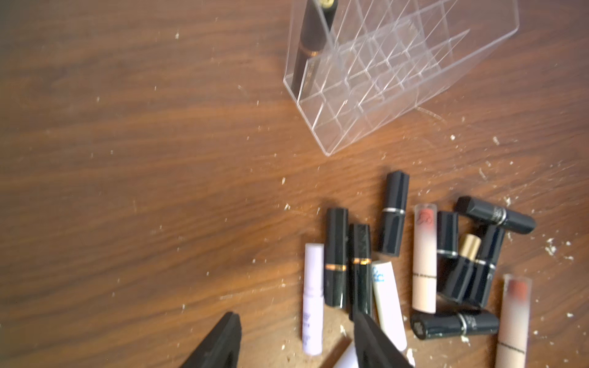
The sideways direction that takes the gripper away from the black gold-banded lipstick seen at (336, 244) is left.
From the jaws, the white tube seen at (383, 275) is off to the right as seen in the photo.
